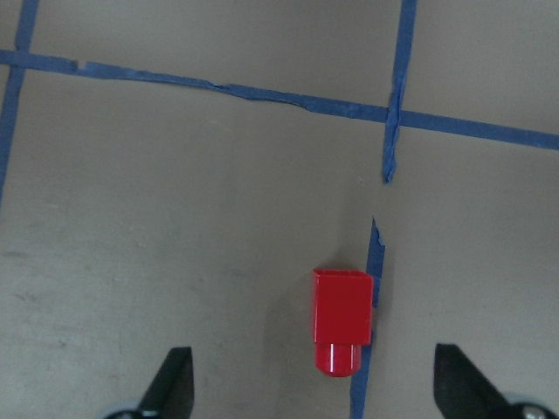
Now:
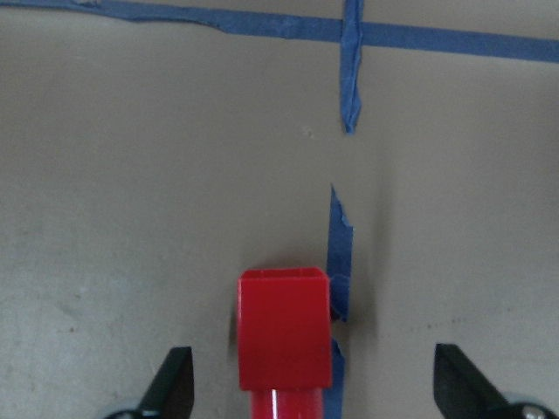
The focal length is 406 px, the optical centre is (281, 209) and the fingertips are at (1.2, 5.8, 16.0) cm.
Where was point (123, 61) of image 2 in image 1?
[241, 126]
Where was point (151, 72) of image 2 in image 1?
[258, 135]
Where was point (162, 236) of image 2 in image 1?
[259, 243]
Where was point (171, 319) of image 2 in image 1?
[261, 298]
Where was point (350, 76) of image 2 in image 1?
[390, 145]
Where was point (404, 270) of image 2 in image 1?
[417, 276]
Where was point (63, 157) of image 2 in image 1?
[196, 187]
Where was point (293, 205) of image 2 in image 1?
[346, 229]
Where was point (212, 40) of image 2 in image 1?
[301, 116]
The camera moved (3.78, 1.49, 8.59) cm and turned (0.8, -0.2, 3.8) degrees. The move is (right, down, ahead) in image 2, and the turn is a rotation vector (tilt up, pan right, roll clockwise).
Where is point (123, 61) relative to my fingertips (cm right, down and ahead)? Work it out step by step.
Match in image 1: (241, 126)
Lens distortion: small
Without the rotation = (241, 126) rotated by (-0.8, 0.2, -3.8) degrees = (237, 135)
Disparity in x = 237 - 123 = 114 px
Pixels from centre = 237 - 281 = -44 px
Depth = (focal length * move right - pixels from centre * move ahead) / disparity = (406 * 3.78 - (-44) * 8.59) / 114 = (1534.68 - (-377.96)) / 114 = 1912.64 / 114 = 16.8 cm
Right of the camera = (x - centre x) * depth / focal length = (123 - 281) * 16.8 / 406 = -6.5 cm
Down from the camera = (y - centre y) * depth / focal length = (61 - 209) * 16.8 / 406 = -6.1 cm
Offset = (right, down, depth) - fingertips = (-6.5, -6.1, 16.8) - (1.2, 5.8, 16.0) = (-7.7, -11.9, 0.8) cm
Would closing now pinch that exact spot? no
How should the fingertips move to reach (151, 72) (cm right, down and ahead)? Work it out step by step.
Match in image 1: (258, 135)
Lens distortion: small
Without the rotation = (258, 135) rotated by (-0.8, 0.2, -3.8) degrees = (255, 142)
Disparity in x = 255 - 151 = 104 px
Pixels from centre = 255 - 281 = -26 px
Depth = (focal length * move right - pixels from centre * move ahead) / disparity = (406 * 3.78 - (-26) * 8.59) / 104 = (1534.68 - (-223.34)) / 104 = 1758.02 / 104 = 16.9 cm
Right of the camera = (x - centre x) * depth / focal length = (151 - 281) * 16.9 / 406 = -5.4 cm
Down from the camera = (y - centre y) * depth / focal length = (72 - 209) * 16.9 / 406 = -5.7 cm
Offset = (right, down, depth) - fingertips = (-5.4, -5.7, 16.9) - (1.2, 5.8, 16.0) = (-6.6, -11.5, 0.9) cm
Would closing now pinch that exact spot? no
